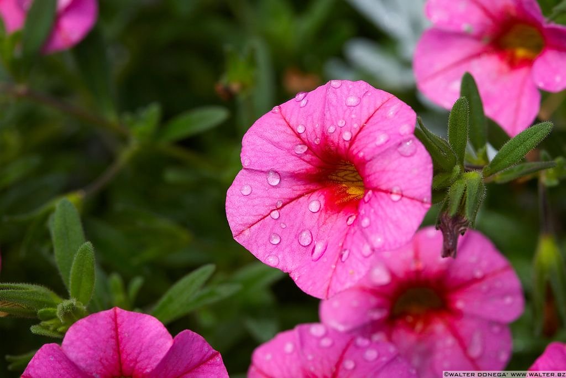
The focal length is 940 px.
Compute the depth of the flower trumpet shape at [329, 184] in camera coordinates. Answer in m. Return JSON. -> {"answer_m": 0.130}
Check whether the distance from the camera to the spot at pixel [247, 201] exceeds 0.05 m. Return JSON. -> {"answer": true}
Judging by depth only, is the spot at pixel [22, 42] nearer to the viewer than the spot at pixel [84, 257]? Return JSON. -> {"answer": false}
Can you tell how far the spot at pixel [14, 21] is from the camera (m)? Return JSON. -> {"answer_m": 0.175}
